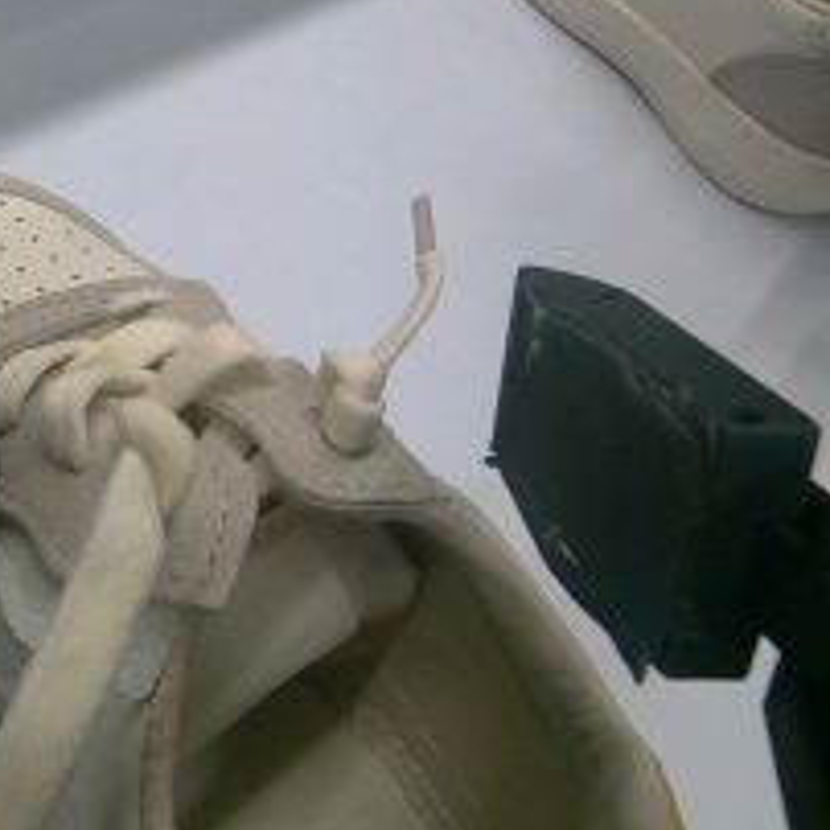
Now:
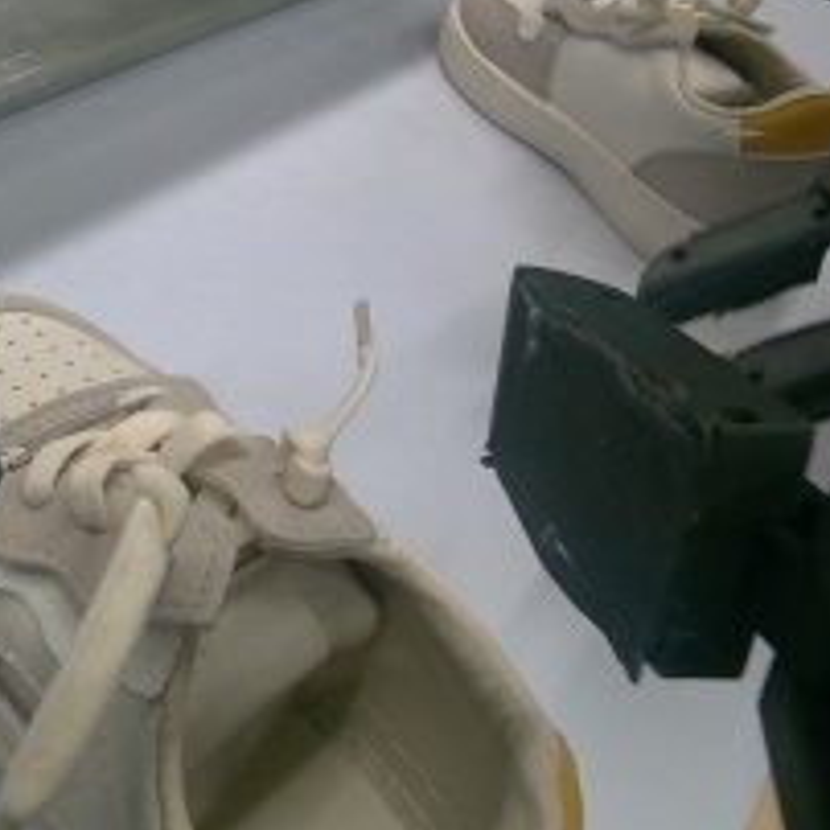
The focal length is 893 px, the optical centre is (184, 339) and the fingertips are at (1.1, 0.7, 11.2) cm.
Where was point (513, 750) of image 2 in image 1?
[594, 769]
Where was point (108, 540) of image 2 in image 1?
[89, 487]
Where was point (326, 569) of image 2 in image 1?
[363, 529]
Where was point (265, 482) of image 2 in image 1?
[295, 419]
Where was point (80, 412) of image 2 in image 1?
[62, 317]
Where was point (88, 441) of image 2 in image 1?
[70, 354]
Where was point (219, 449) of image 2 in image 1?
[237, 373]
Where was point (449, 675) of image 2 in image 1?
[502, 661]
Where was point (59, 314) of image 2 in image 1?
[45, 199]
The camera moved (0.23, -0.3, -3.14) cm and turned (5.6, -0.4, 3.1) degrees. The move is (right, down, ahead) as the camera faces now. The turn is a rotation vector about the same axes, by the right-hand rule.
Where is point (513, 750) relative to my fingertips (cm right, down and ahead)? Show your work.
In image 1: (594, 769)
Lens distortion: small
With the camera's turn undone = (594, 769) rotated by (-5.6, 0.4, -3.1) degrees = (650, 859)
Disparity in x = 650 - 513 = 137 px
Pixels from centre = 650 - 184 = 466 px
Depth = (focal length * move right - pixels from centre * move ahead) / disparity = (893 * 0.23 - 466 * (-3.14)) / 137 = (205.39 - (-1463.24)) / 137 = 1668.63 / 137 = 12.2 cm
Right of the camera = (x - centre x) * depth / focal length = (513 - 184) * 12.2 / 893 = 4.5 cm
Down from the camera = (y - centre y) * depth / focal length = (750 - 339) * 12.2 / 893 = 5.6 cm
Offset = (right, down, depth) - fingertips = (4.5, 5.6, 12.2) - (1.1, 0.7, 11.2) = (3.4, 4.9, 1.0) cm
Would closing now pinch that exact spot? no
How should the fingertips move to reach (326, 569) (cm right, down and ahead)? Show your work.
In image 1: (363, 529)
Lens distortion: small
With the camera's turn undone = (363, 529) rotated by (-5.6, 0.4, -3.1) degrees = (387, 612)
Disparity in x = 387 - 326 = 61 px
Pixels from centre = 387 - 184 = 203 px
Depth = (focal length * move right - pixels from centre * move ahead) / disparity = (893 * 0.23 - 203 * (-3.14)) / 61 = (205.39 - (-637.42)) / 61 = 842.81 / 61 = 13.8 cm
Right of the camera = (x - centre x) * depth / focal length = (326 - 184) * 13.8 / 893 = 2.2 cm
Down from the camera = (y - centre y) * depth / focal length = (569 - 339) * 13.8 / 893 = 3.6 cm
Offset = (right, down, depth) - fingertips = (2.2, 3.6, 13.8) - (1.1, 0.7, 11.2) = (1.1, 2.9, 2.6) cm
Would closing now pinch that exact spot? no
